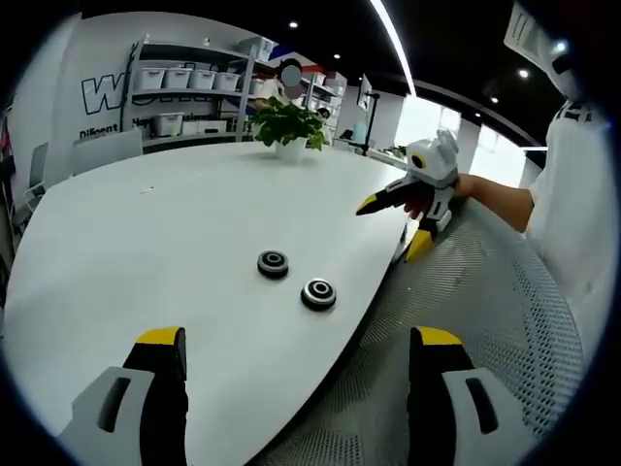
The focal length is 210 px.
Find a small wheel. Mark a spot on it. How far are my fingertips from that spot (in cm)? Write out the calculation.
Where the fingertips would meet: at (312, 332), depth ≈ 11.6 cm
Small wheel: at (317, 295), depth ≈ 24.0 cm
Ahead = object depth - fingertip depth = 24.0 - 11.6 = 12.4 cm
Right of the fingertips ≈ 1.0 cm
Down from the fingertips ≈ 1.3 cm
Total distance = √(ahead² + right² + down²) = √(12.4² + 1.0² + 1.3²) = 12.5 cm
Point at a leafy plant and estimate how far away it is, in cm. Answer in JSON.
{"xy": [285, 123], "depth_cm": 80.5}
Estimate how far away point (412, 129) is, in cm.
444.9
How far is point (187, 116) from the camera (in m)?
2.03
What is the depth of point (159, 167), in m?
0.60
